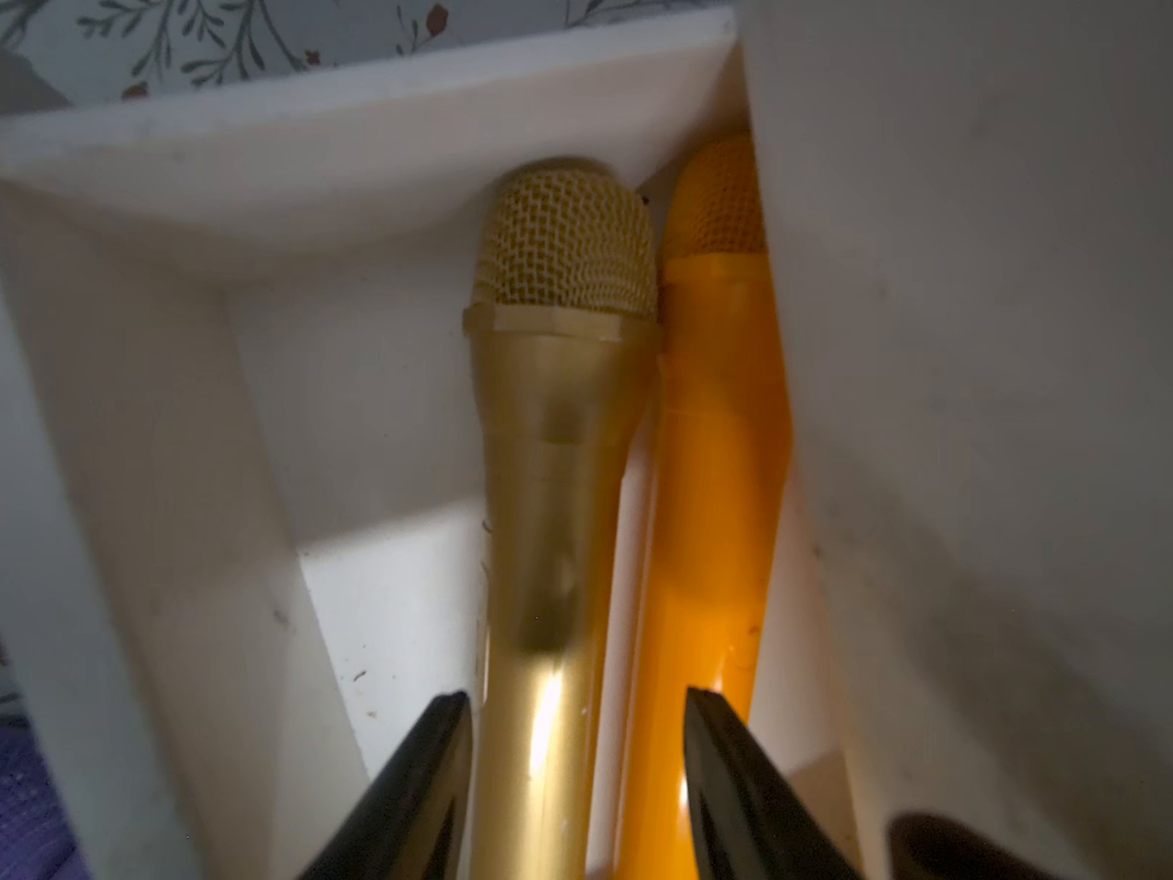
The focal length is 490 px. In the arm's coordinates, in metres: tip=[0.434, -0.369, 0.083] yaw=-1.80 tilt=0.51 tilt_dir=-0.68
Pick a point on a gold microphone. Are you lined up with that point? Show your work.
Gold microphone: at (557, 457)
Going straight down, the gripper lands at: (550, 668)
Error right in the picture ≈ 0.001 m
Error up in the picture ≈ 0.047 m
Picture right, in the arm's axes = (cos(yaw), sin(yaw)) = (cos(-1.80), sin(-1.80)) = (-0.227, -0.974)
Picture up, in the arm's axes = (-sin(yaw), cos(yaw)) = (0.974, -0.227)
Move = error right · picture right + error up · picture up = 0.001 · (-0.227, -0.974) + 0.047 · (0.974, -0.227) = (0.046, -0.012) m
Target = tip + move = (0.434, -0.369) + (0.046, -0.012) = (0.480, -0.381) m
Length of the move = √(0.046² + (-0.012)²) = 0.048 m
Lined up (within 0.02 m)? 0.048 ≥ 0.02, so no
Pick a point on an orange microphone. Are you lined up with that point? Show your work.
Orange microphone: at (713, 457)
Going straight down, the gripper lands at: (550, 668)
Error right in the picture ≈ 0.041 m
Error up in the picture ≈ 0.046 m
Picture right, in the arm's axes = (cos(yaw), sin(yaw)) = (cos(-1.80), sin(-1.80)) = (-0.227, -0.974)
Picture up, in the arm's axes = (-sin(yaw), cos(yaw)) = (0.974, -0.227)
Move = error right · picture right + error up · picture up = 0.041 · (-0.227, -0.974) + 0.046 · (0.974, -0.227) = (0.035, -0.050) m
Target = tip + move = (0.434, -0.369) + (0.035, -0.050) = (0.469, -0.419) m
Length of the move = √(0.035² + (-0.050)²) = 0.061 m
Lined up (within 0.02 m)? 0.061 ≥ 0.02, so no
